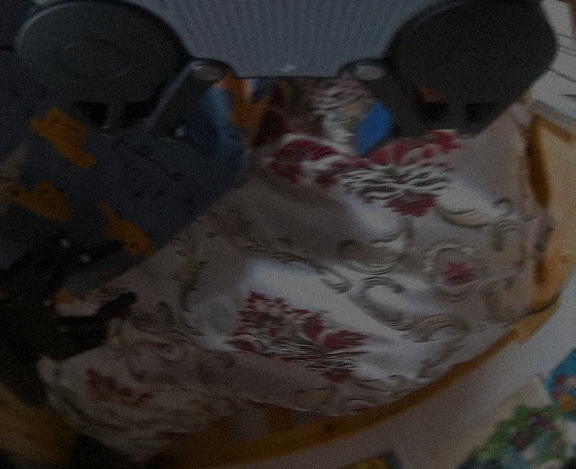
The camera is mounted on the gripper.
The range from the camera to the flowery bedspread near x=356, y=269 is 24 cm.
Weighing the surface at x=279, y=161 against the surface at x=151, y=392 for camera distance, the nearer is the surface at x=279, y=161.
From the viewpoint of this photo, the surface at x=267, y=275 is 28 cm away.
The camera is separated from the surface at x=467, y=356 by 29 cm.
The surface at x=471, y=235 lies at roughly 21 cm from the camera.
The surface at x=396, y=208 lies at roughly 21 cm from the camera.
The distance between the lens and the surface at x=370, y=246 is 23 cm.
